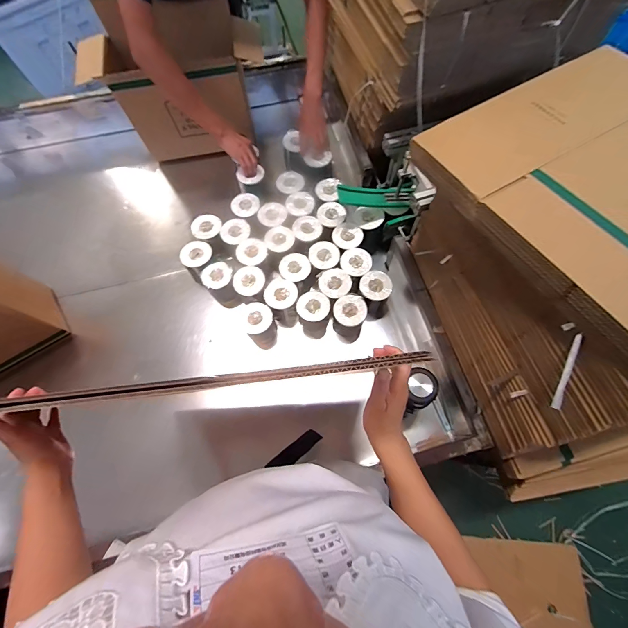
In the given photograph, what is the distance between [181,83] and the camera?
963 millimetres

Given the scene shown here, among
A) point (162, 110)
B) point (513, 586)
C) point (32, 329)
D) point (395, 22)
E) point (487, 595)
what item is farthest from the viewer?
point (513, 586)

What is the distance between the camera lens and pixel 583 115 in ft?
1.958

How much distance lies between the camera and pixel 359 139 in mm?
1067

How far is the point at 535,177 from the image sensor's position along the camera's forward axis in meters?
0.545

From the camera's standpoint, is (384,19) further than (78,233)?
No

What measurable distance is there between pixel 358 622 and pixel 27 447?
476 mm

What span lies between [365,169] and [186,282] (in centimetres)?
69.2

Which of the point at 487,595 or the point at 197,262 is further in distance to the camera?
the point at 197,262

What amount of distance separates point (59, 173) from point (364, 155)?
128.3 centimetres

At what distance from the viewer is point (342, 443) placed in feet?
3.464

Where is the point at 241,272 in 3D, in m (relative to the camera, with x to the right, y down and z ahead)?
(-0.214, -0.122, 0.957)

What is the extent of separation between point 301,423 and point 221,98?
1103 mm

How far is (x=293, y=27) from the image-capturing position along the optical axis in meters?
1.951

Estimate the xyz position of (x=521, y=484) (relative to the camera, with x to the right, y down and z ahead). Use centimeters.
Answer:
(54.9, 45.2, 85.9)

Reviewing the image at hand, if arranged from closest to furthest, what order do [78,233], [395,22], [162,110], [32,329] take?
[395,22], [32,329], [162,110], [78,233]

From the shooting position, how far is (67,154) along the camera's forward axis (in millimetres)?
1311

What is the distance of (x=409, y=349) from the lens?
1.012 metres

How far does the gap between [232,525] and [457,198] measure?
614 millimetres

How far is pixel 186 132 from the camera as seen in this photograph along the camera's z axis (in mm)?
1114

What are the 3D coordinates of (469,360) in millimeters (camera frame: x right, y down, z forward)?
(368, 110, 767)

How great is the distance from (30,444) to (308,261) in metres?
0.725

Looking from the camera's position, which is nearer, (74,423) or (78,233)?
(74,423)
